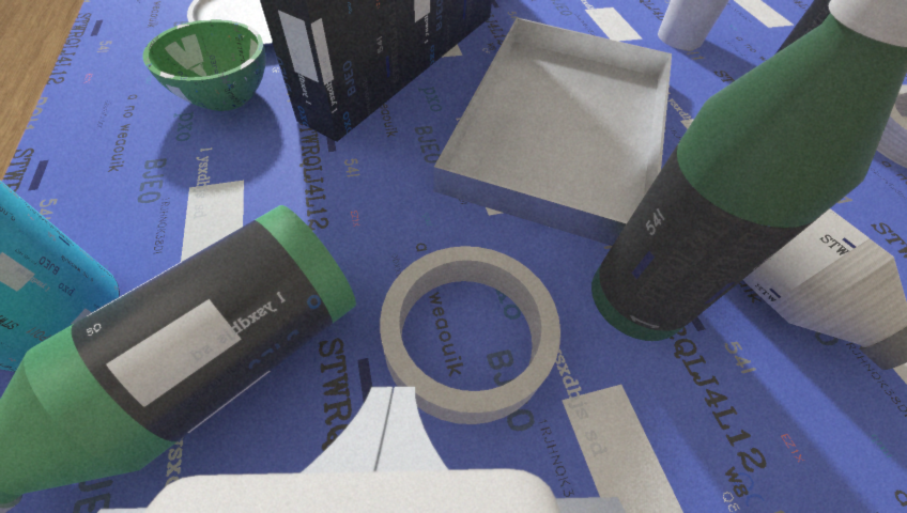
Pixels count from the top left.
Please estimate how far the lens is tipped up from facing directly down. 34°
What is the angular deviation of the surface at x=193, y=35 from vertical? 11°
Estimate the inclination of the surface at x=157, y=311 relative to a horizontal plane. 4°
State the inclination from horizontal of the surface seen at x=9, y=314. 90°
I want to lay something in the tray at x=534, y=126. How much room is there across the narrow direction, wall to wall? 146 millimetres
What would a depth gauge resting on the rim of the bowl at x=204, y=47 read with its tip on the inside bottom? 38 millimetres
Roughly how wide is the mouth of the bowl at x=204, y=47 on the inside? 77 millimetres
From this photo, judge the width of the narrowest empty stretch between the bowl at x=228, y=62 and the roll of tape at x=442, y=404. 203 millimetres
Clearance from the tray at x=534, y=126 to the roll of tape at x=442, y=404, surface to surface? 52 millimetres
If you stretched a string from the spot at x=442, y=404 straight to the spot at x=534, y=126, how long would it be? 247 millimetres
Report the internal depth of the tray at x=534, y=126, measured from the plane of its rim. 22 millimetres
